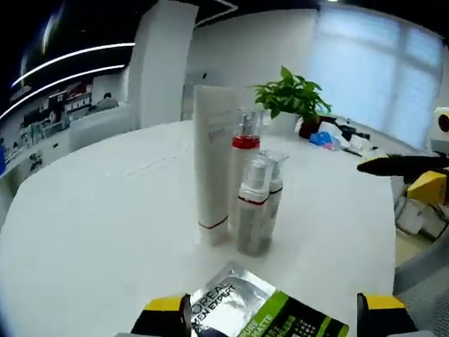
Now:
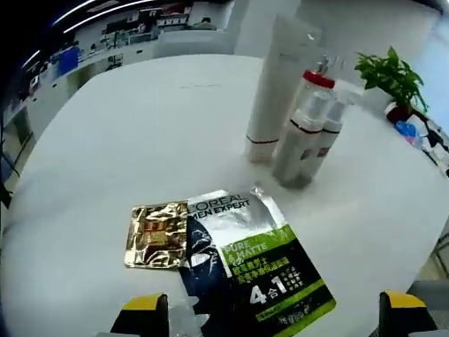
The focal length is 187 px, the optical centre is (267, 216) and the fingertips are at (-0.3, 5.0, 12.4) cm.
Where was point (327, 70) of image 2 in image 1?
[250, 129]
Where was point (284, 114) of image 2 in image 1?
[226, 189]
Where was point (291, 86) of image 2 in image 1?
[226, 161]
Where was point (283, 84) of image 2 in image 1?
[220, 163]
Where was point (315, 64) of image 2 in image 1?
[238, 127]
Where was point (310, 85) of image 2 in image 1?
[243, 153]
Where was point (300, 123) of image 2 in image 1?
[251, 198]
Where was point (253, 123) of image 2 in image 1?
[202, 210]
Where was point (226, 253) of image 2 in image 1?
out of view
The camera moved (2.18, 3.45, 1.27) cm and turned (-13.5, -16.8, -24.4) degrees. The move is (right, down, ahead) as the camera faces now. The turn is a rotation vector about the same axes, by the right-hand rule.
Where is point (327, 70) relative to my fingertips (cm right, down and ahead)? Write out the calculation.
Match in image 1: (250, 129)
Lens distortion: too large to triangulate
Estimated depth: about 15.9 cm
Right of the camera: about 6.9 cm
Down from the camera: about -16.9 cm
Offset = (right, down, depth) - fingertips = (6.9, -16.9, 15.9) - (-0.3, 5.0, 12.4) = (7.2, -21.9, 3.5) cm
If I closed now, would that point be between the fingertips? no
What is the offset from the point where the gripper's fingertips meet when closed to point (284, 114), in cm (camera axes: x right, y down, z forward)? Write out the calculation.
Match in image 1: (226, 189)
Lens distortion: too large to triangulate
Estimated depth: about 19.2 cm
Right of the camera: about 1.9 cm
Down from the camera: about -11.7 cm
Offset = (right, down, depth) - fingertips = (1.9, -11.7, 19.2) - (-0.3, 5.0, 12.4) = (2.2, -16.7, 6.8) cm
If I closed now, would that point be between the fingertips? no
